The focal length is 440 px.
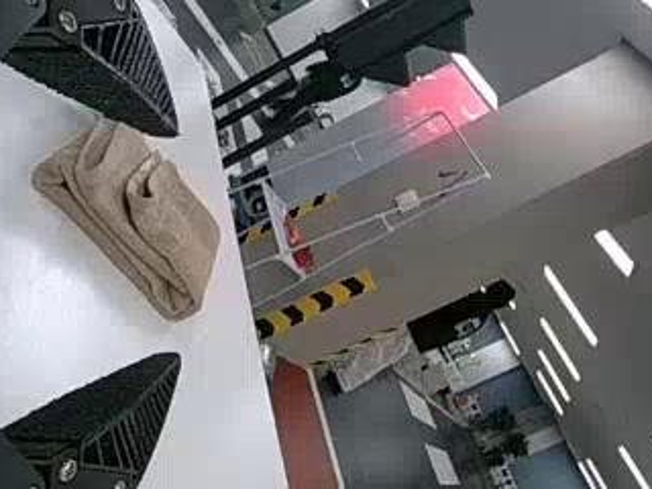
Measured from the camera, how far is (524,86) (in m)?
4.127

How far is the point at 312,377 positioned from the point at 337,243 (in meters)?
1.383

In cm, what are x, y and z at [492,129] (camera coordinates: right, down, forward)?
(97.0, -67.2, 251.4)

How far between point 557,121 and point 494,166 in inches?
16.90

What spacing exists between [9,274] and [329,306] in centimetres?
215.8

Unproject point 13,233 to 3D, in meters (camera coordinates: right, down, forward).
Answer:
(-0.261, -0.009, 0.384)

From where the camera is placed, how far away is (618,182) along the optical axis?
2.316 meters

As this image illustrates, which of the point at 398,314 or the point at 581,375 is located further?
the point at 581,375

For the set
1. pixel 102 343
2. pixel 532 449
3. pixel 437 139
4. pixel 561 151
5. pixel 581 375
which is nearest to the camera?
pixel 102 343

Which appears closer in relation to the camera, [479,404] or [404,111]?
[404,111]

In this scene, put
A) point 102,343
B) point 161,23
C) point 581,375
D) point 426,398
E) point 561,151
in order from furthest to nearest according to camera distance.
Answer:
point 426,398 → point 581,375 → point 561,151 → point 161,23 → point 102,343

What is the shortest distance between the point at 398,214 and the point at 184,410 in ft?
7.046

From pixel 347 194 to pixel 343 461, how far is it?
1937 millimetres

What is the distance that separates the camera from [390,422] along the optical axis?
197.42 inches

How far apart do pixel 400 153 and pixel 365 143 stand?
9.91 inches

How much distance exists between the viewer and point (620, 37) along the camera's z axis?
2.460 meters

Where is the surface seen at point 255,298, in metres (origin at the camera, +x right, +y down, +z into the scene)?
(-0.403, 0.313, 2.604)

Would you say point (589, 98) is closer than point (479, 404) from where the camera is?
Yes

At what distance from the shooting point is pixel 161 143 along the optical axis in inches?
28.42

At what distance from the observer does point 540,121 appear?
2403mm

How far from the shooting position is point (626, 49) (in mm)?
2389

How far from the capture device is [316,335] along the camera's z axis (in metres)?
2.761

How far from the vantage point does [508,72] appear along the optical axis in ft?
14.235
